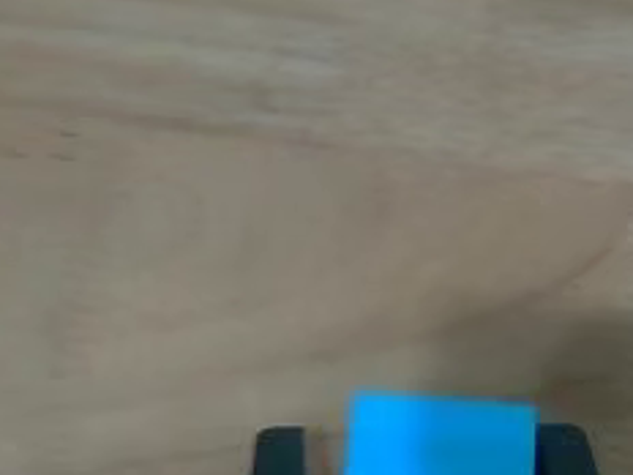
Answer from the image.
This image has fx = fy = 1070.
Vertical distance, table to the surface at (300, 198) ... 0.000 m
